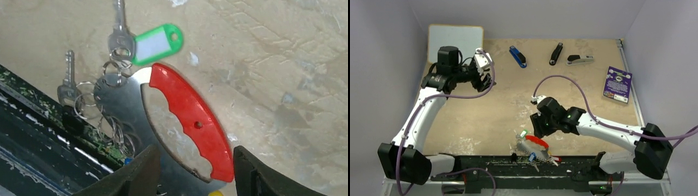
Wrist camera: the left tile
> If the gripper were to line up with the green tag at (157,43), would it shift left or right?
That's left.
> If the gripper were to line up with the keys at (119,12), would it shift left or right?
That's left.
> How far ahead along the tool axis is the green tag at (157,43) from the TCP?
That'd be 89 mm.
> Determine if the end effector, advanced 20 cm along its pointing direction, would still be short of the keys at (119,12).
no
